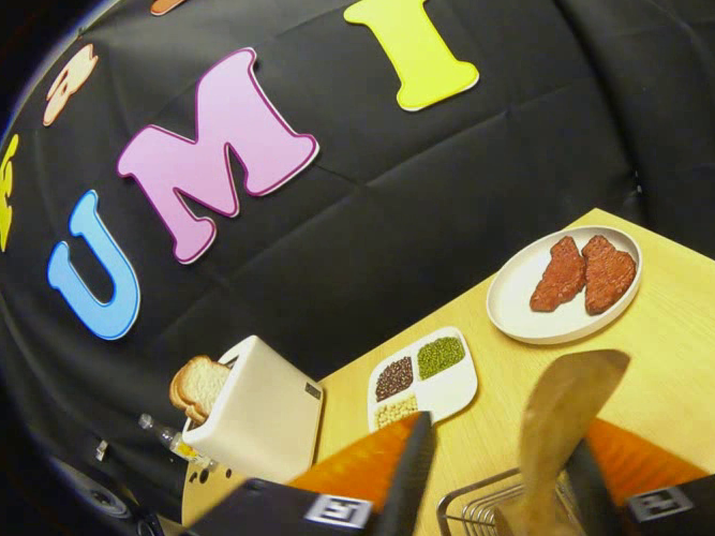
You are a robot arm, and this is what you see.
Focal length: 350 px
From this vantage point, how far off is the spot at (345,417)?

Its depth is about 45.6 centimetres.

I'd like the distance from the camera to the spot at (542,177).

It's roughly 58.8 centimetres from the lens.

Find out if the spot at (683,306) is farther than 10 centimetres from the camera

Yes.

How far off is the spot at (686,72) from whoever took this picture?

31.0 centimetres.

